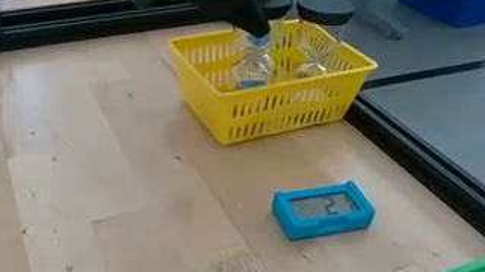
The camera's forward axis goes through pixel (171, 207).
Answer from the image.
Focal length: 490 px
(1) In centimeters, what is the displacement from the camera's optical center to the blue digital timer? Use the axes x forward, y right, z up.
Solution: (34.3, 10.4, -0.3)
